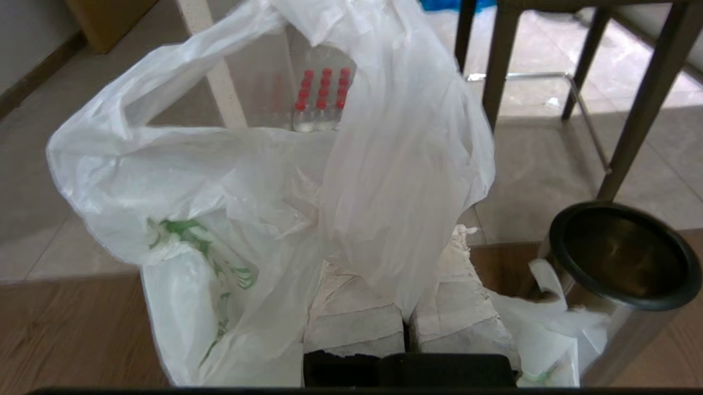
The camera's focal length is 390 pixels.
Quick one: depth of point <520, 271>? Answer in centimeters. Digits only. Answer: 94
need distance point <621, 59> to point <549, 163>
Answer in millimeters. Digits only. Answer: 855
